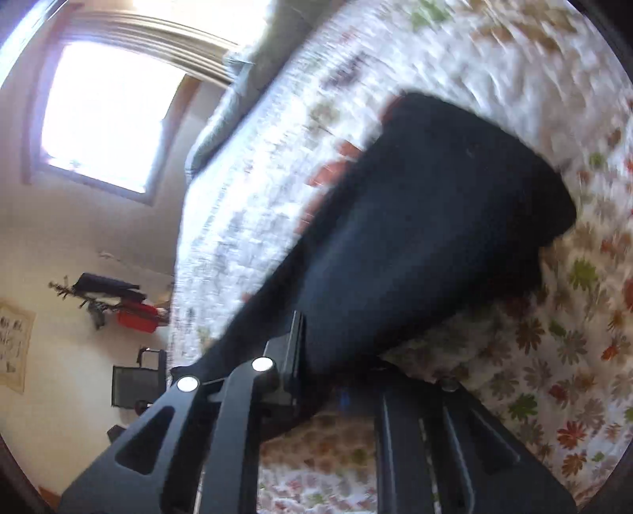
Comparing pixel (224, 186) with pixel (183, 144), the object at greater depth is pixel (183, 144).
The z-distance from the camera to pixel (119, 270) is two hundred two centimetres.
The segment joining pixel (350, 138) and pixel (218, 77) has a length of one hundred seventy-eight centimetres.
